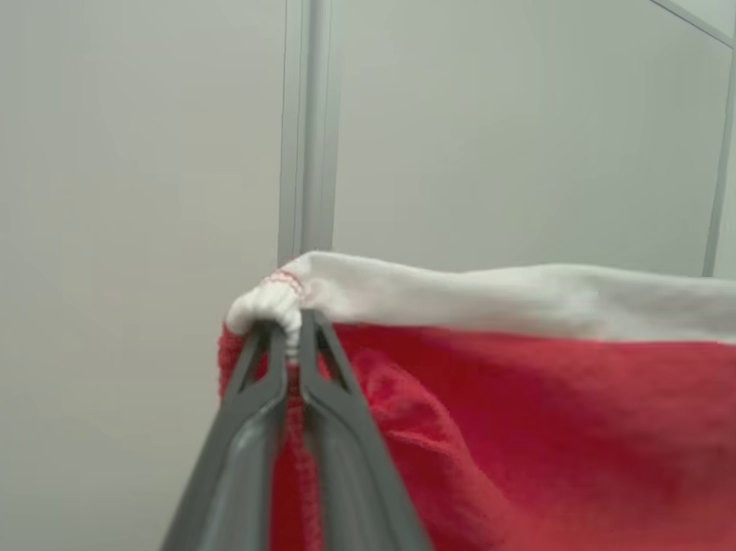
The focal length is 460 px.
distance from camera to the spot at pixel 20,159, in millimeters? Roughly 328 mm
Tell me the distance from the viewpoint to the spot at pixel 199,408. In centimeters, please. Roughly 46.0 cm
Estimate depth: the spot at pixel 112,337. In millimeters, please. Roughly 393 mm
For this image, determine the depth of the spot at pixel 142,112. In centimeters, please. Roughly 38.5 cm
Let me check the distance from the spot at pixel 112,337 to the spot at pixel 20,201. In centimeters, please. Roughly 14.1 cm
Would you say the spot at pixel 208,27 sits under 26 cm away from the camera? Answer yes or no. No
